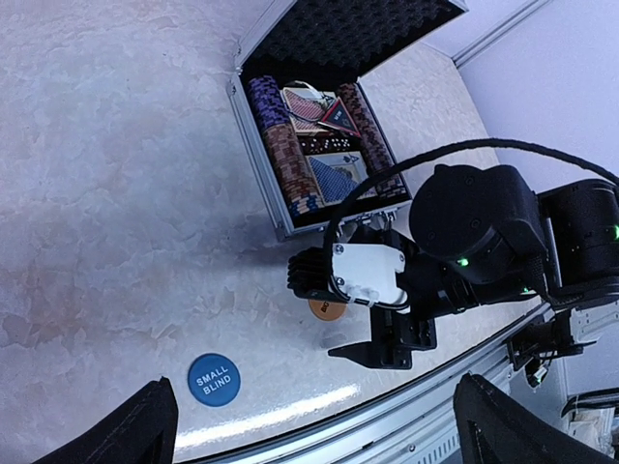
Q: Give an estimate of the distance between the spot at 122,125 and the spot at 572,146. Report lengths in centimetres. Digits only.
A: 91.1
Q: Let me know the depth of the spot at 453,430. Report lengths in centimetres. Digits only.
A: 40.2
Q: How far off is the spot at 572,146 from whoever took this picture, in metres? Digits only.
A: 0.649
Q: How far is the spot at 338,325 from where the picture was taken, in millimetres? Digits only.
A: 371
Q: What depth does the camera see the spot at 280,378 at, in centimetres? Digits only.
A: 31.7
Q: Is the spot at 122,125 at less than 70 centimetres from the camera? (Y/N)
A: Y
